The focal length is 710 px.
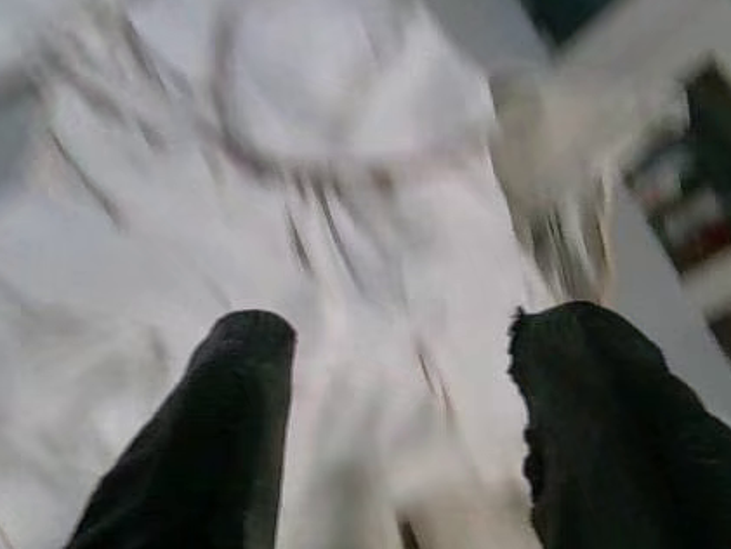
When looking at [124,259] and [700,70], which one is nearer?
[124,259]

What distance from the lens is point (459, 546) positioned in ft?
0.75

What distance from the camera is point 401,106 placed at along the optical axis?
0.909 feet

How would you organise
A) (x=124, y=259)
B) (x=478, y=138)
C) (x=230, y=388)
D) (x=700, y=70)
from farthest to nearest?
1. (x=700, y=70)
2. (x=478, y=138)
3. (x=124, y=259)
4. (x=230, y=388)

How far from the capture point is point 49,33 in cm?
26.1

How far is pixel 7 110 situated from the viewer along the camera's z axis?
0.817ft

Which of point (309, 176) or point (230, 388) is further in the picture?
point (309, 176)

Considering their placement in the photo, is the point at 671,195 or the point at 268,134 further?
the point at 671,195

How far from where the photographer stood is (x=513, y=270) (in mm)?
304

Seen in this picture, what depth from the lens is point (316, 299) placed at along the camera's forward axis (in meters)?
0.24

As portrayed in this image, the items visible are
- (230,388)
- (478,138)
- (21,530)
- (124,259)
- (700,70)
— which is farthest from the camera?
(700,70)

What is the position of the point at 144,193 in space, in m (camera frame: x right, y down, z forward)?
(-0.075, -0.027, 0.238)

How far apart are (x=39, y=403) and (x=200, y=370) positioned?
0.407 feet

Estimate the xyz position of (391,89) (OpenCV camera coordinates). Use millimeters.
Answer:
(10, -73, 278)

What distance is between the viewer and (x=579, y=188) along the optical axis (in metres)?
0.32

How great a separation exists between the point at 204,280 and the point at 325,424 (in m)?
0.06

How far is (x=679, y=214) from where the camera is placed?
1.07 meters

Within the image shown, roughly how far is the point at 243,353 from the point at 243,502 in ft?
0.08

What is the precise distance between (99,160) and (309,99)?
80mm

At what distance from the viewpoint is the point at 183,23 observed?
0.942ft

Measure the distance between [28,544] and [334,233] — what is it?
0.15m

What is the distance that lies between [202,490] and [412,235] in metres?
0.22

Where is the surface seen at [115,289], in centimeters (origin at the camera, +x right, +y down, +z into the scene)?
(-7.6, 0.4, 21.1)
